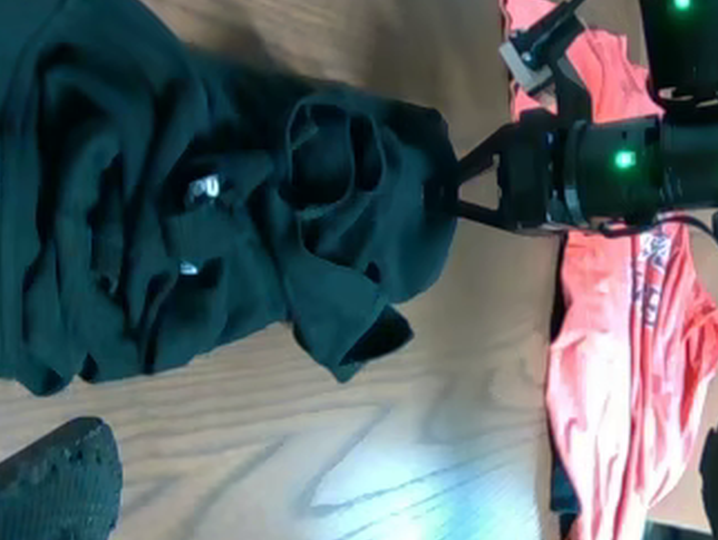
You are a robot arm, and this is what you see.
which way to nudge the arm for the black cloth at (18, 253), left or right Hmm, left.
how much further forward from the jaw tips to the black cloth at (18, 253) About 6.8 inches, forward only.
